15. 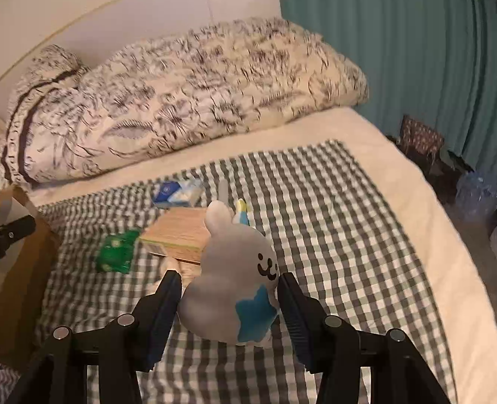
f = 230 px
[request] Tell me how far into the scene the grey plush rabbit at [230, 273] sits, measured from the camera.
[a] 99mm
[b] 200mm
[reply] a
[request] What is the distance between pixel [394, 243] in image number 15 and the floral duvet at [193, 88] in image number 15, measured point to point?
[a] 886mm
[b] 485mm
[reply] b
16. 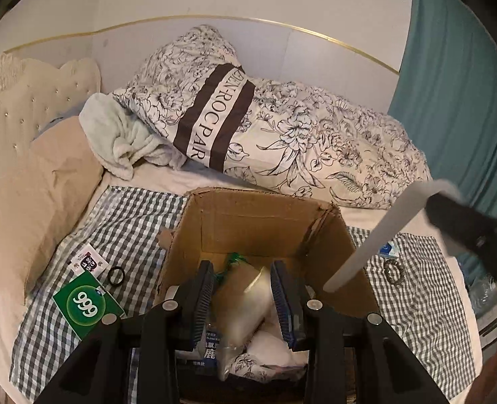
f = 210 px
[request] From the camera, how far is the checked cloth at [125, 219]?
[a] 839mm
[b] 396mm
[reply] b
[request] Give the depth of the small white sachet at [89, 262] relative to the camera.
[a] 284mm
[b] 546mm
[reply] a
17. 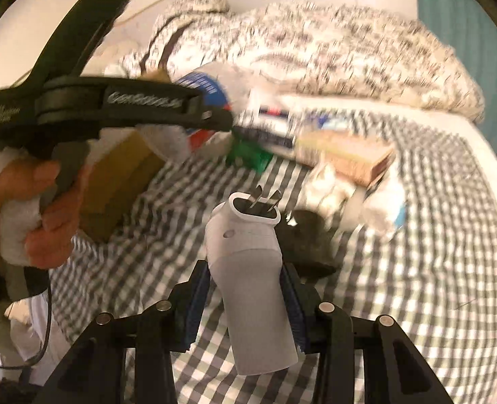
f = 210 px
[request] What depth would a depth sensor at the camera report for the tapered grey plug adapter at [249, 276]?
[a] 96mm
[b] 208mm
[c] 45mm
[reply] a
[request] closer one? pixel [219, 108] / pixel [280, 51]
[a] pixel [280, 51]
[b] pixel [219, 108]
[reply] b
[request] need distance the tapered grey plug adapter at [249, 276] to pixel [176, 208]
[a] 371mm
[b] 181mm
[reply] b
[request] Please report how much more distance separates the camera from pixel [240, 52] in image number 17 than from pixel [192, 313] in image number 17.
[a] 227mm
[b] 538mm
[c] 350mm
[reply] c
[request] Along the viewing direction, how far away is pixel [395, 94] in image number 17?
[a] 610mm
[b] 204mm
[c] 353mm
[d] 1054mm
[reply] c
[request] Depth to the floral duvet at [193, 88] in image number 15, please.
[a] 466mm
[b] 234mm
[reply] a
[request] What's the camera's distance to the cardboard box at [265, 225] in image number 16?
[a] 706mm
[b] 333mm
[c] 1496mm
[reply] b
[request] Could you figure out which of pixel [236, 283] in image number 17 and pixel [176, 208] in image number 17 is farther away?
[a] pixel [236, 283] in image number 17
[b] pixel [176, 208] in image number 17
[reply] b
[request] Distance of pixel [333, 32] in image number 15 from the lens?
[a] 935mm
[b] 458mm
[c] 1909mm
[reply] a
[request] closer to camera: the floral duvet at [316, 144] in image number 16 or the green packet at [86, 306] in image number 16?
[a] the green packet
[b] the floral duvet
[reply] a
